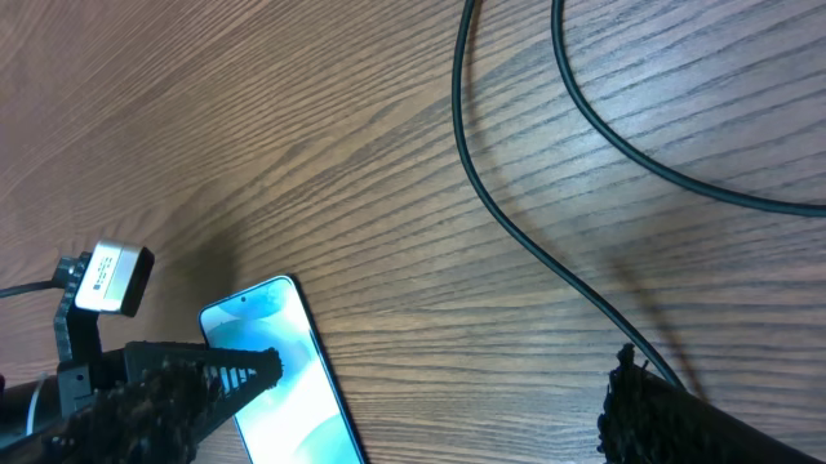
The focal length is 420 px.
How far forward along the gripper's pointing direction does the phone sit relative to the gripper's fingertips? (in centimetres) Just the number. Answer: 14.4
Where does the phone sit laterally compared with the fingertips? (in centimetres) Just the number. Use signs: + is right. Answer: -8.5
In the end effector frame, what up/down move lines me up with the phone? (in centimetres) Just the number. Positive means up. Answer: -18.3
